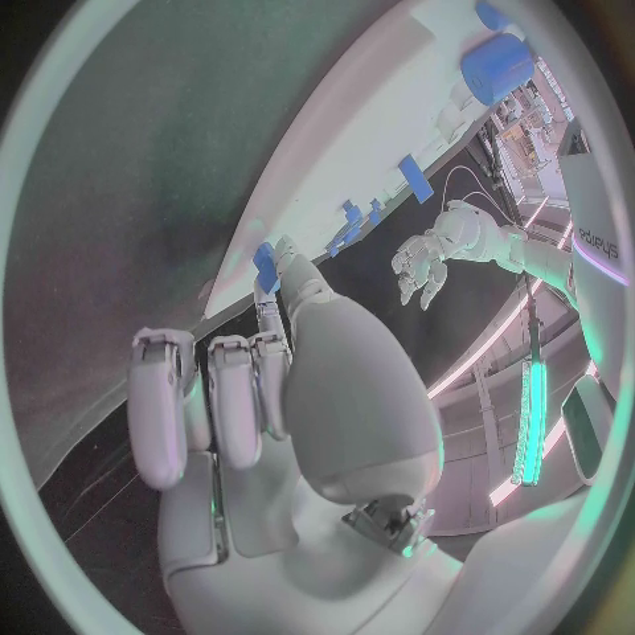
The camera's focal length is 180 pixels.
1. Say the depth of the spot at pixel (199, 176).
Close to 5.3 centimeters.
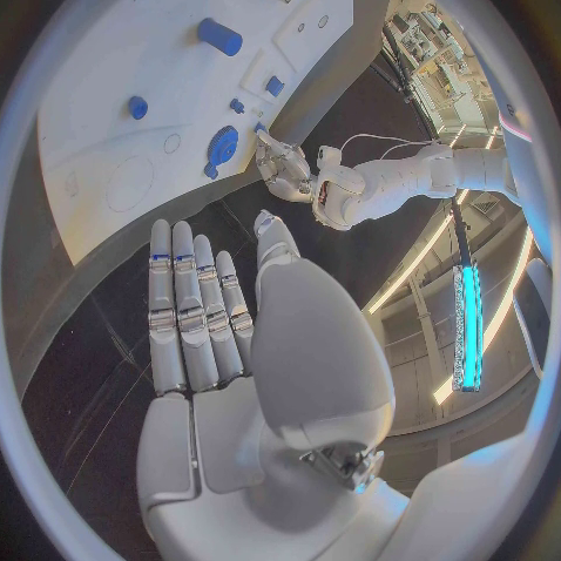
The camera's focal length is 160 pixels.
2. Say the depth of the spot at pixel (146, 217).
Close to 18.6 centimeters.
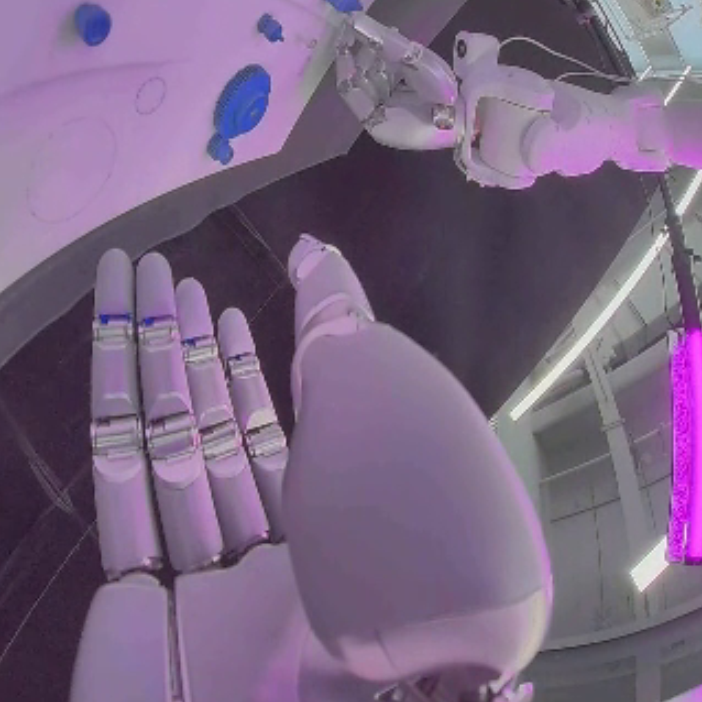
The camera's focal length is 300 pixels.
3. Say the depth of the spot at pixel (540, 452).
Close to 240.7 centimeters.
